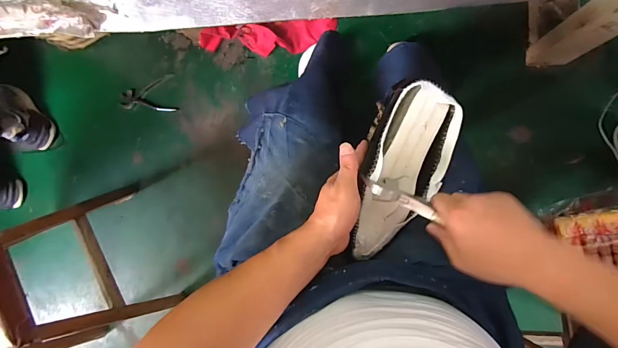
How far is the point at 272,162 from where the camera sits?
0.485 meters

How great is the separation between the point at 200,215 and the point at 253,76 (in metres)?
0.462

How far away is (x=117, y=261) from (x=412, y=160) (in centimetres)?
95.1

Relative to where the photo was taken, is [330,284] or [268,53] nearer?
[330,284]

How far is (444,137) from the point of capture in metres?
0.440

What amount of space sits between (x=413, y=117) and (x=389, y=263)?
7.61 inches

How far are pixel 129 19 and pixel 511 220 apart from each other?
17.59 inches

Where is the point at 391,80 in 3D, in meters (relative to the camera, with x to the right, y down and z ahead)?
(0.126, -0.142, 0.514)

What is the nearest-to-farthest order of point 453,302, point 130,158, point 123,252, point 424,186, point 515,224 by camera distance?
point 515,224, point 453,302, point 424,186, point 123,252, point 130,158

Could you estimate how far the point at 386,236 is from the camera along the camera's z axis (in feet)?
1.518

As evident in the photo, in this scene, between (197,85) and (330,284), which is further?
(197,85)

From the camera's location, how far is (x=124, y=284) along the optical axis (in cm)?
103.2

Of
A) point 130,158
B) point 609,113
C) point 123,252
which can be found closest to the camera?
point 609,113

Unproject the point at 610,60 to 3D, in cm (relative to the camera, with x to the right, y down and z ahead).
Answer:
(76.1, -28.7, 83.6)

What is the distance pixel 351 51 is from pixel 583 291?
82.3cm

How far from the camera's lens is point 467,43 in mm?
878

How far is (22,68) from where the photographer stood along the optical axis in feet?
3.384

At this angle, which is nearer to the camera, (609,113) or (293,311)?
(293,311)

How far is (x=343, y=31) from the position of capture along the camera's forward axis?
945 millimetres

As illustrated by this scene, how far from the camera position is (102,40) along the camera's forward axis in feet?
3.468

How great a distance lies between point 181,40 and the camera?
40.14 inches

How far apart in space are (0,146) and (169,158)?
1.608 ft

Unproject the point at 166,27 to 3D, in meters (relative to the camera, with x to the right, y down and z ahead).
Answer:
(-0.157, -0.162, 0.381)
